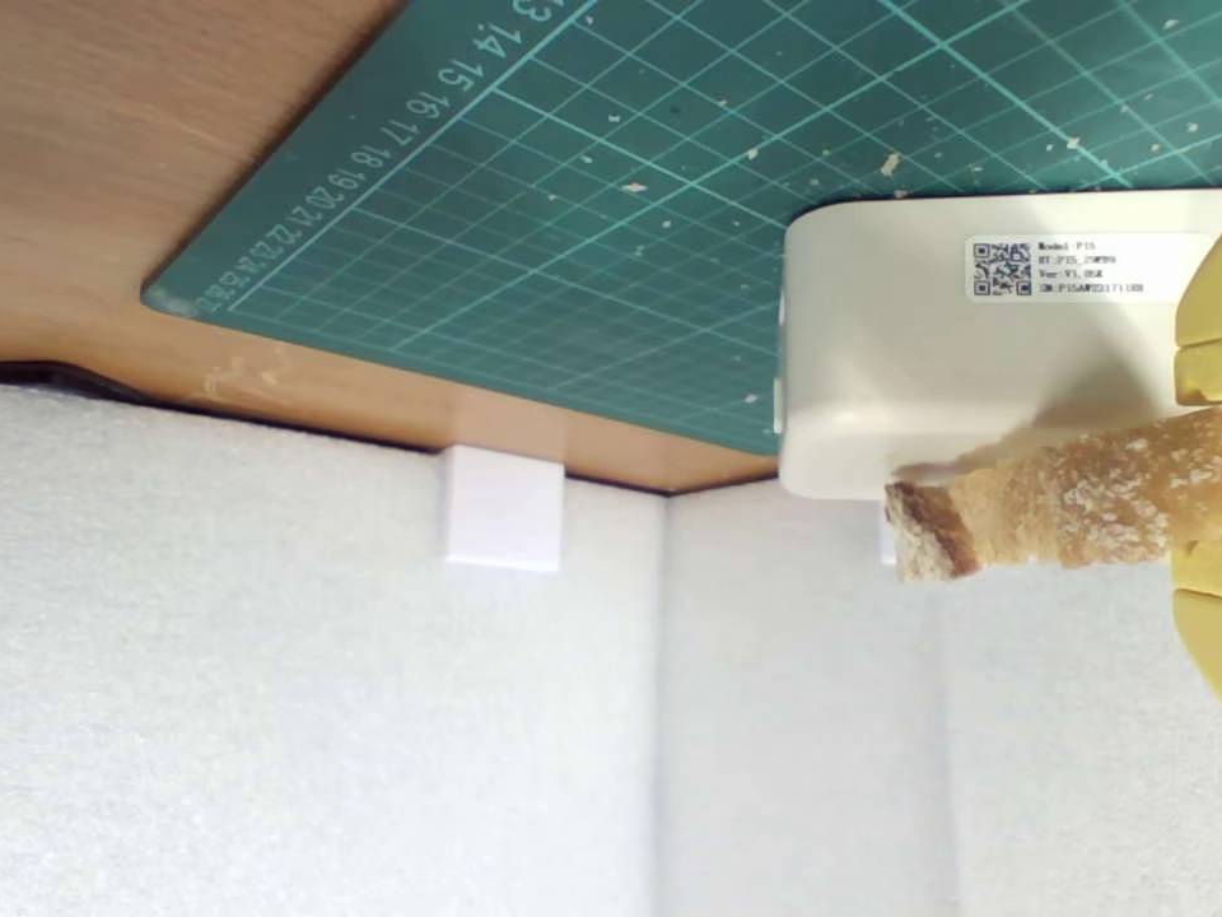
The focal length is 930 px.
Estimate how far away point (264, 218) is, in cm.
27.4
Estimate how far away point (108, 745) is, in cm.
41.5
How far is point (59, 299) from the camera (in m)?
0.34
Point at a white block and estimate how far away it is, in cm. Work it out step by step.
Pixel: (505, 488)
Opposite edges: (442, 506), (561, 509)
Size in the image = √((561 − 442)² + (509 − 506)²) = 119 px
Physical size ≈ 7.3 cm
Depth = focal length × physical size / size in the image = 930 × 7.3 / 119 = 57.1 cm
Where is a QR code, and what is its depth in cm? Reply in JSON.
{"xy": [1003, 278], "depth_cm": 23.6}
